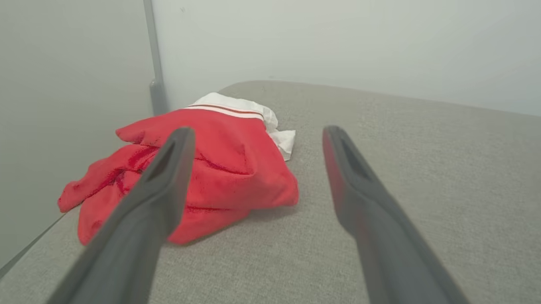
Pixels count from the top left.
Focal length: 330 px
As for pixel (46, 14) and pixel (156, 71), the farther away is pixel (156, 71).
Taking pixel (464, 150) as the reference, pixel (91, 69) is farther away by 0.324 metres.
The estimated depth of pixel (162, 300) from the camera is 0.241 metres.
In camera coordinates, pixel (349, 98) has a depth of 0.497 metres.
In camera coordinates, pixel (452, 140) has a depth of 0.381 metres.
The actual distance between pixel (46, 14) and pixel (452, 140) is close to 0.704 metres.
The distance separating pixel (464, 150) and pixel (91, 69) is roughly 0.719 metres.
